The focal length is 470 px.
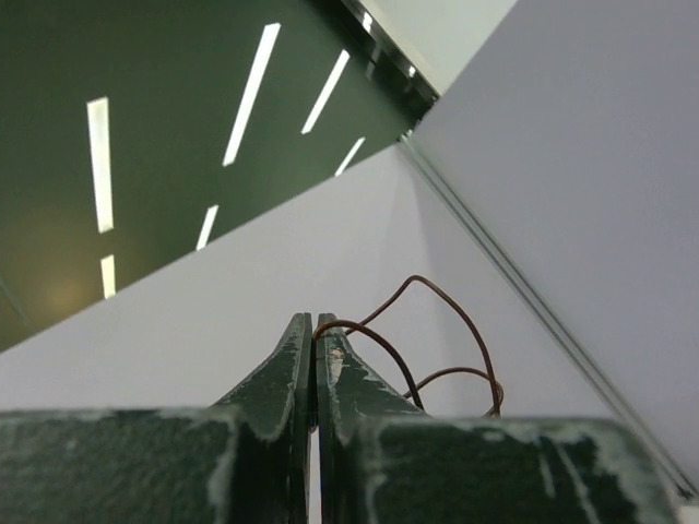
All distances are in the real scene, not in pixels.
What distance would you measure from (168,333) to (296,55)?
93.7 cm

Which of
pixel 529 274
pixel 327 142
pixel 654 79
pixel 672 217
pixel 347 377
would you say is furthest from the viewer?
pixel 327 142

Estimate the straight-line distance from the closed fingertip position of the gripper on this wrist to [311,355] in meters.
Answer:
0.038

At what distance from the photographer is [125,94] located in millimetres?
1035

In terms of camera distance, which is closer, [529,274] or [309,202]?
[309,202]

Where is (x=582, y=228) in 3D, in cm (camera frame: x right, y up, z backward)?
(43.3, 6.2, -90.3)

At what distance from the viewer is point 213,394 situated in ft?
2.344

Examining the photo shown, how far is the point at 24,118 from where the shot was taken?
91.9 centimetres

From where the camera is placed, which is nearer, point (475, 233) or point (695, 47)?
point (695, 47)

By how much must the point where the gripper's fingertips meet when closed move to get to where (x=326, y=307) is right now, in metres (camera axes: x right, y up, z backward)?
(-0.033, -0.063, -0.706)

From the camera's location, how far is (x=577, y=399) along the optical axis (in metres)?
0.994

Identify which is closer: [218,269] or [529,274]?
[218,269]

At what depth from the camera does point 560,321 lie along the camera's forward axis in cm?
103.3

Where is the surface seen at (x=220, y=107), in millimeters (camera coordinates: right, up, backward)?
(-323, 384, -1155)

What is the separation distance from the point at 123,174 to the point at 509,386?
928mm

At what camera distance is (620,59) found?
0.732 meters

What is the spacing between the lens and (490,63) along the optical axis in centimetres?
87.6

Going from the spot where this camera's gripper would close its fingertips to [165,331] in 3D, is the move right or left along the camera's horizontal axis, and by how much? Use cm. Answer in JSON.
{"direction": "left", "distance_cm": 27.9}

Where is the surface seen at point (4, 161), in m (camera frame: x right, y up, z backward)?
(-0.685, 0.201, -0.890)

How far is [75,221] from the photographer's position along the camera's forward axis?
0.965 metres

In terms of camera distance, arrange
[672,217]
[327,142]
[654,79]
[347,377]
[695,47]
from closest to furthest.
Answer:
1. [347,377]
2. [695,47]
3. [654,79]
4. [672,217]
5. [327,142]

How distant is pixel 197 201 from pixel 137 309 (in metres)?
0.450

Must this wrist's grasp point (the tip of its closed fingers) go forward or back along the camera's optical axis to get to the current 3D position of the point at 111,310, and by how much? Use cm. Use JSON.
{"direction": "forward", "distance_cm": 55.7}

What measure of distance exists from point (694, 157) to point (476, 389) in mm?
514

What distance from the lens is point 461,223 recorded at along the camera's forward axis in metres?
1.074

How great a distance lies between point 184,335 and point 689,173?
81.7 centimetres

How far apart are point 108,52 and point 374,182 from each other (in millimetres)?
674
